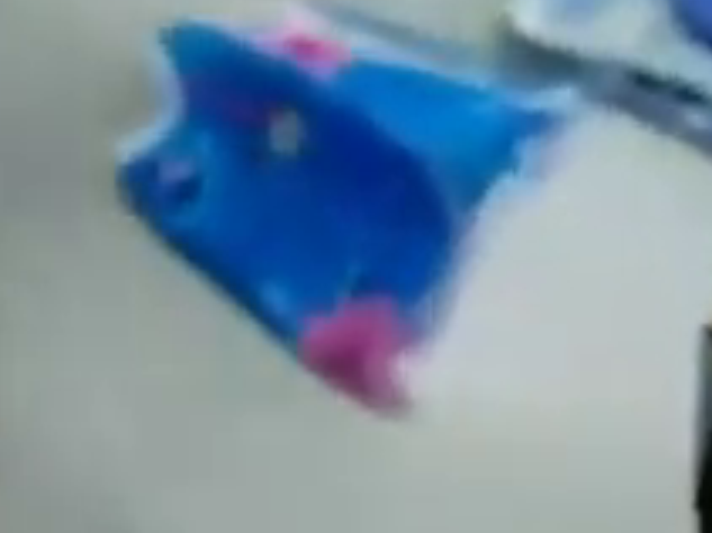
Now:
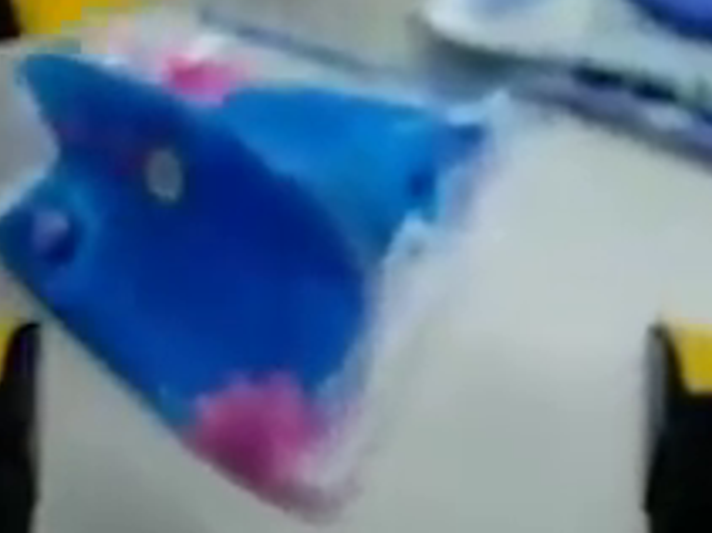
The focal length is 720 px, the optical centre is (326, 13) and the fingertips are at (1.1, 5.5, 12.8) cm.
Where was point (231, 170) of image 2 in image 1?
[346, 134]
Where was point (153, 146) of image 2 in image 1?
[276, 109]
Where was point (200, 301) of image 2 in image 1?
[311, 240]
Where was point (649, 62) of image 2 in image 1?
[689, 72]
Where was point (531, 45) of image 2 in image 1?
[593, 49]
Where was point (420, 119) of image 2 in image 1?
[492, 101]
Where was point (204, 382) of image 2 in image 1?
[310, 306]
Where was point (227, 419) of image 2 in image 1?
[329, 336]
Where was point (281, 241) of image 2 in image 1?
[386, 196]
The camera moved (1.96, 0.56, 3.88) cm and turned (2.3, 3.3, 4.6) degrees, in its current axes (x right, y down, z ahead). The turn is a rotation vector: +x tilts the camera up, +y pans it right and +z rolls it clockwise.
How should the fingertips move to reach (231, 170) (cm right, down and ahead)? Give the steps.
Match in image 1: (346, 134)
Lens distortion: small
Without the rotation = (346, 134) rotated by (-2.3, -3.3, -4.6) degrees = (315, 164)
Parallax in x = 315 - 231 = 84 px
Pixels from centre = 315 - 326 = -11 px
Depth = (focal length · move right - pixels from centre · move ahead) / parallax = (720 · 1.96 - (-11) · 3.88) / 84 = (1411.2 - (-42.68)) / 84 = 1453.88 / 84 = 17.3 cm
Right of the camera = (x - centre x) · depth / focal length = (231 - 326) · 17.3 / 720 = -2.3 cm
Down from the camera = (y - centre y) · depth / focal length = (170 - 13) · 17.3 / 720 = 3.8 cm
Offset = (right, down, depth) - fingertips = (-2.3, 3.8, 17.3) - (1.1, 5.5, 12.8) = (-3.4, -1.7, 4.5) cm
Would closing now pinch that exact spot? no
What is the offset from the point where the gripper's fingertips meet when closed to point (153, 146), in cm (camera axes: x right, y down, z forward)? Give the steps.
Match in image 1: (276, 109)
Lens distortion: small
Without the rotation = (276, 109) rotated by (-2.3, -3.3, -4.6) degrees = (243, 145)
Parallax in x = 243 - 153 = 90 px
Pixels from centre = 243 - 326 = -83 px
Depth = (focal length · move right - pixels from centre · move ahead) / parallax = (720 · 1.96 - (-83) · 3.88) / 90 = (1411.2 - (-322.04)) / 90 = 1733.24 / 90 = 19.3 cm
Right of the camera ≈ -4.8 cm
Down from the camera ≈ 3.7 cm
Offset = (right, down, depth) - fingertips = (-4.8, 3.7, 19.3) - (1.1, 5.5, 12.8) = (-5.9, -1.8, 6.5) cm
Would closing now pinch that exact spot? no
